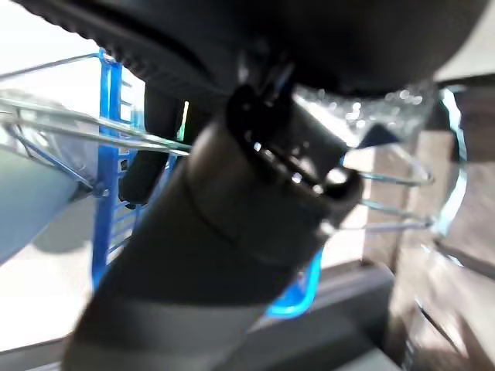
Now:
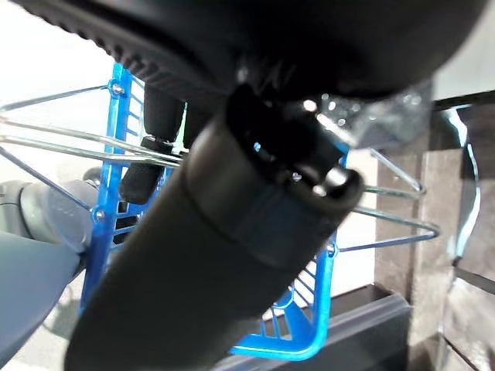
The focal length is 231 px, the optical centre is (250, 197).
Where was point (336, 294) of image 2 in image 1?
[326, 266]
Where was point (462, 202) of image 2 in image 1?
[449, 183]
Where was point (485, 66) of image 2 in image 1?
[485, 49]
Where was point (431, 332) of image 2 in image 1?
[409, 302]
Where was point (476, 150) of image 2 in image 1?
[465, 134]
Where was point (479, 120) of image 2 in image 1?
[471, 104]
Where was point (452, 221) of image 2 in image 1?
[438, 200]
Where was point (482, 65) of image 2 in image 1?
[482, 47]
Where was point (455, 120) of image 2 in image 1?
[448, 103]
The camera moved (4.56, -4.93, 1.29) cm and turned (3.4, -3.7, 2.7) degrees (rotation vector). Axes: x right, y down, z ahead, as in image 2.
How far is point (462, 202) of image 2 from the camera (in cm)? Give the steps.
Match in image 1: (449, 183)
Lens distortion: small
Corrected for the turn = (449, 183) rotated by (-3.4, 3.7, -2.7) degrees = (475, 186)
Disparity in y = 186 - 202 = -16 px
Pixels from centre = 186 - 197 = -11 px
Depth = (focal length * move down - pixels from centre * move ahead) / disparity = (231 * (-4.93) - (-11) * 1.29) / (-16) = (-1138.83 - (-14.19)) / (-16) = -1124.64 / (-16) = 70.3 cm
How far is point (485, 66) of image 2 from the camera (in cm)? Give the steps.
Match in image 1: (485, 49)
Lens distortion: too large to triangulate
Depth ~ 42.3 cm
